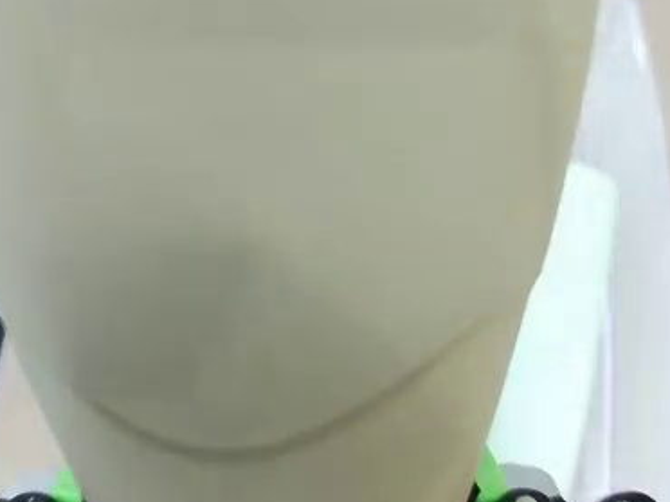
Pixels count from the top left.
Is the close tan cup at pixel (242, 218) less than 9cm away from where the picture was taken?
Yes
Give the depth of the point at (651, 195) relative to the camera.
The camera is separated from the point at (651, 195) by 39.0cm.
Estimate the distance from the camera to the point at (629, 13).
In camera coordinates, the point at (629, 13) has a depth of 45.8cm.
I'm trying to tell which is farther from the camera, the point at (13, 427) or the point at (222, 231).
Depth comparison of the point at (13, 427) and the point at (222, 231): the farther is the point at (13, 427).
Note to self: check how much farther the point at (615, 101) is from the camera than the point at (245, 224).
Seen from the camera, the point at (615, 101) lies further off than the point at (245, 224) by about 36.3cm.
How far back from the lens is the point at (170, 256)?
The z-distance from the camera to the point at (170, 256) is 6.1cm.
